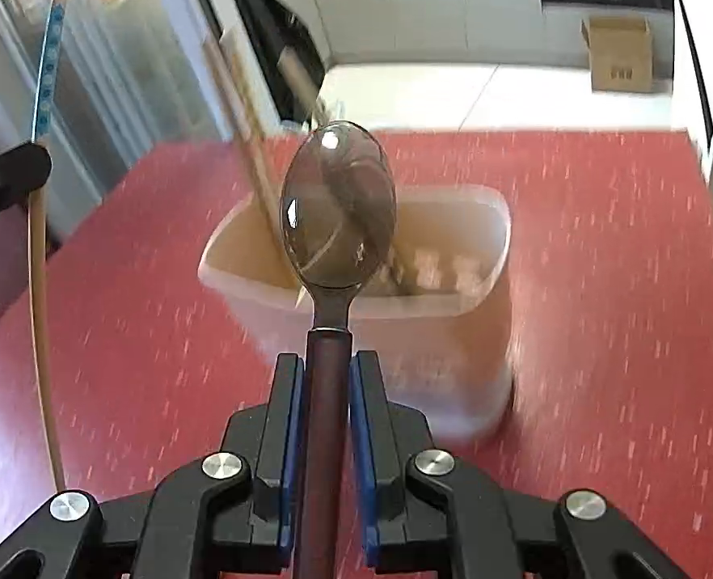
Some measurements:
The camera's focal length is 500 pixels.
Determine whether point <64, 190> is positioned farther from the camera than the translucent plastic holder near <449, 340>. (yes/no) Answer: yes
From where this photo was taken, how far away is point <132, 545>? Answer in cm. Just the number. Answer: 6
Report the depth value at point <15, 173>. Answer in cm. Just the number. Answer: 14
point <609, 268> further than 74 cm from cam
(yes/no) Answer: no
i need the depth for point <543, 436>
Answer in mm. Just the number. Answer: 278
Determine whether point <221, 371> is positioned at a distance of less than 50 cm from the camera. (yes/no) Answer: yes
